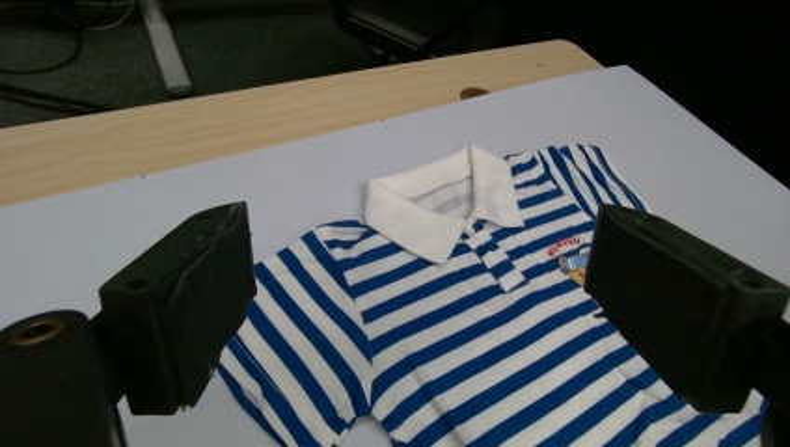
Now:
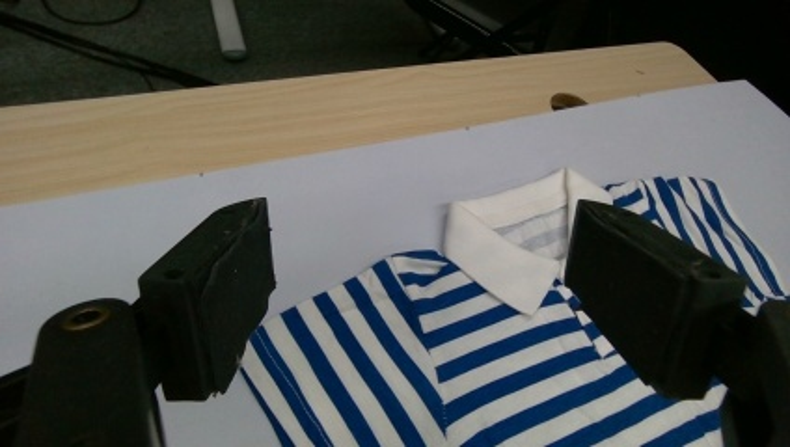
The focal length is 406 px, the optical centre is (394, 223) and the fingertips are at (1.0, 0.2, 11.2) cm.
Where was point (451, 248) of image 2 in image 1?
[371, 216]
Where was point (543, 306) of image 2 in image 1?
[453, 256]
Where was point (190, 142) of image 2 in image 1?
[132, 153]
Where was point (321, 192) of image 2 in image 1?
[252, 182]
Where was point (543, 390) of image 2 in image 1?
[456, 322]
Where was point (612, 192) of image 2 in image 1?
[510, 161]
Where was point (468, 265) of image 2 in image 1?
[386, 229]
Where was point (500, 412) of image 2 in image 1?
[419, 342]
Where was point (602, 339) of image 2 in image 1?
[508, 278]
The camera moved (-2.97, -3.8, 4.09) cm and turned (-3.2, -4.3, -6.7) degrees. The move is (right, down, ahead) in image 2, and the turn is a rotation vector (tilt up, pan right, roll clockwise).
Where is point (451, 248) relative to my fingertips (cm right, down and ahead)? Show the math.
Match in image 1: (371, 216)
Lens distortion: small
With the camera's turn undone = (371, 216) rotated by (3.2, 4.3, 6.7) degrees = (404, 192)
Disparity in y = 192 − 248 = -56 px
Pixels from centre = 192 − 223 = -31 px
Depth = (focal length × move down − pixels from centre × move ahead) ÷ disparity = (406 × (-3.8) − (-31) × 4.09) ÷ (-56) = (-1542.8 − (-126.79)) ÷ (-56) = -1416.01 ÷ (-56) = 25.3 cm
Right of the camera = (x − centre x) × depth ÷ focal length = (451 − 394) × 25.3 ÷ 406 = 3.6 cm
Down from the camera = (y − centre y) × depth ÷ focal length = (248 − 223) × 25.3 ÷ 406 = 1.6 cm
From the fingertips = (right, down, depth) − fingertips = (3.6, 1.6, 25.3) − (1.0, 0.2, 11.2) = (2.6, 1.4, 14.1) cm
Between the fingers? no
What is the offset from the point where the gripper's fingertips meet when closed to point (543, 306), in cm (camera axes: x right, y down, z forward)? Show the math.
Match in image 1: (453, 256)
Lens distortion: small
With the camera's turn undone = (453, 256) rotated by (3.2, 4.3, 6.7) degrees = (481, 242)
Disparity in y = 242 − 306 = -64 px
Pixels from centre = 242 − 223 = 19 px
Depth = (focal length × move down − pixels from centre × move ahead) ÷ disparity = (406 × (-3.8) − 19 × 4.09) ÷ (-64) = (-1542.8 − 77.71) ÷ (-64) = -1620.51 ÷ (-64) = 25.3 cm
Right of the camera = (x − centre x) × depth ÷ focal length = (543 − 394) × 25.3 ÷ 406 = 9.3 cm
Down from the camera = (y − centre y) × depth ÷ focal length = (306 − 223) × 25.3 ÷ 406 = 5.2 cm
From the fingertips = (right, down, depth) − fingertips = (9.3, 5.2, 25.3) − (1.0, 0.2, 11.2) = (8.3, 5.0, 14.1) cm
Between the fingers? no
